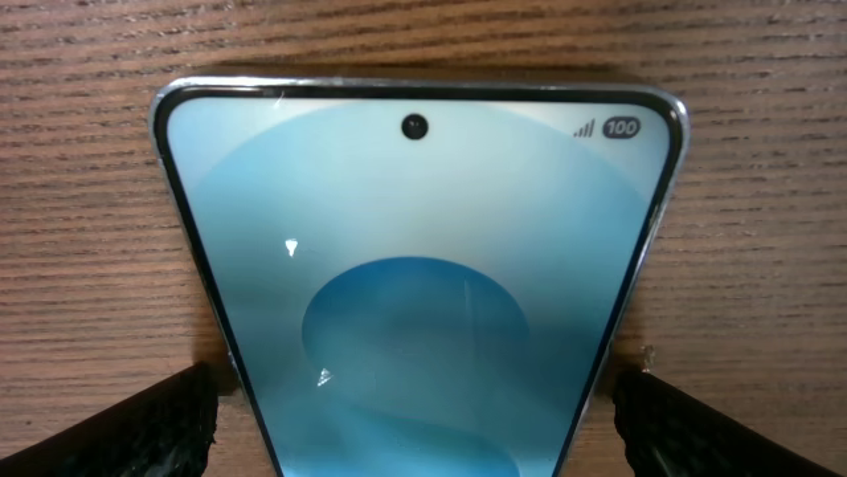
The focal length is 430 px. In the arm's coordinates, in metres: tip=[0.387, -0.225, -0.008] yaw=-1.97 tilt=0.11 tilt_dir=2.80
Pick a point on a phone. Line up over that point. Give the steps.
Phone: pixel (421, 213)
Spot straight below the gripper: (419, 391)
Error right in the image ≈ 0.000 m
Error up in the image ≈ 0.048 m
Image right, in the arm's axes = (cos(yaw), sin(yaw)) = (cos(-1.97), sin(-1.97)) = (-0.389, -0.921)
Image up, in the arm's axes = (-sin(yaw), cos(yaw)) = (0.921, -0.389)
Move = error right × image right + error up × image up = 0.000 × (-0.389, -0.921) + 0.048 × (0.921, -0.389) = (0.044, -0.019) m
Target = tip + move = (0.387, -0.225) + (0.044, -0.019) = (0.431, -0.244) m
Distance to move = √(0.044² + (-0.019)²) = 0.048 m
Lined up already (within 0.02 m)? 0.048 ≥ 0.02, so no
